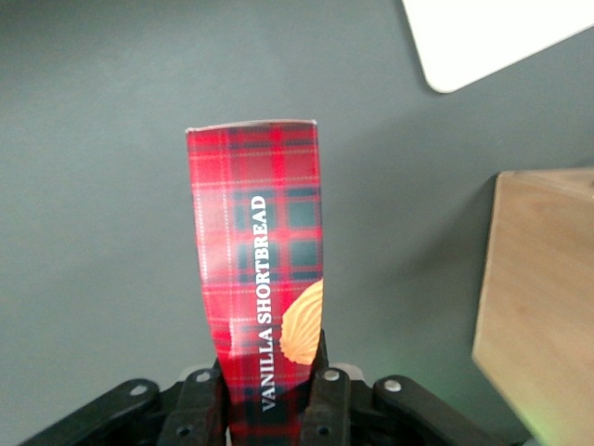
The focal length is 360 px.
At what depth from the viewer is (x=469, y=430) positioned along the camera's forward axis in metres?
0.089

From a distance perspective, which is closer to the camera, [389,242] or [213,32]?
[213,32]

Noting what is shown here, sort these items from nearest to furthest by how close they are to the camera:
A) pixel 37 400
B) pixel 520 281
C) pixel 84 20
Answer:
1. pixel 84 20
2. pixel 520 281
3. pixel 37 400

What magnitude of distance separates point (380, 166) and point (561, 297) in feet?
0.961

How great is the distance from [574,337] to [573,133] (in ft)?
1.055

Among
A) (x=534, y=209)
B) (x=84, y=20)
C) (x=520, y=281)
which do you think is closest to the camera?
(x=84, y=20)

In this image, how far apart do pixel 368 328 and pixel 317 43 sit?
1.551 ft

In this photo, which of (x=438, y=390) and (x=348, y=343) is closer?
(x=348, y=343)

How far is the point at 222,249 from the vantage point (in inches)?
4.57

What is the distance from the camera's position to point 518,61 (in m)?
0.516

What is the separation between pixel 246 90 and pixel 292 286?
435 millimetres

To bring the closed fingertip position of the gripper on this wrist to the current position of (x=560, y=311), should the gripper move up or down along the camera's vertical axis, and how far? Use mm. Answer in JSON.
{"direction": "down", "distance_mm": 55}

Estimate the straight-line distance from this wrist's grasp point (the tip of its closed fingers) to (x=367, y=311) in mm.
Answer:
502

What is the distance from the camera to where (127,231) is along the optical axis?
21.45 inches

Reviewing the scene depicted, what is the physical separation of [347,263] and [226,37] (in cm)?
37.8

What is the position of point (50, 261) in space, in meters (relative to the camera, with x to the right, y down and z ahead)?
(-0.382, 0.052, 0.548)

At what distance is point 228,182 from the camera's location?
11.3cm

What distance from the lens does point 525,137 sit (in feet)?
1.822

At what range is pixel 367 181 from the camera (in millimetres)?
556

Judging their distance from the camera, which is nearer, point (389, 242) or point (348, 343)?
point (389, 242)

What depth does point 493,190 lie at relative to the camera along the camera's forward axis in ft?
1.906

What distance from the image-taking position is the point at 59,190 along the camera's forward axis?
1.685ft

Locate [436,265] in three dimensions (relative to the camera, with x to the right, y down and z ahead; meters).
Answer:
(0.236, 0.064, 0.619)

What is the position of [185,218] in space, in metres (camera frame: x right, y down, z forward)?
(-0.174, -0.014, 0.547)

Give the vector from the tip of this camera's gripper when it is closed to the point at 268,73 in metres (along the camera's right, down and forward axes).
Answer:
(-0.030, -0.262, 0.326)

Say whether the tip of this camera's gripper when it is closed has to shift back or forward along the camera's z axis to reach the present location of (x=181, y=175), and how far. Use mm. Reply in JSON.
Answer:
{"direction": "forward", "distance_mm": 361}

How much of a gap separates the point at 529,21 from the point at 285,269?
1.911 feet
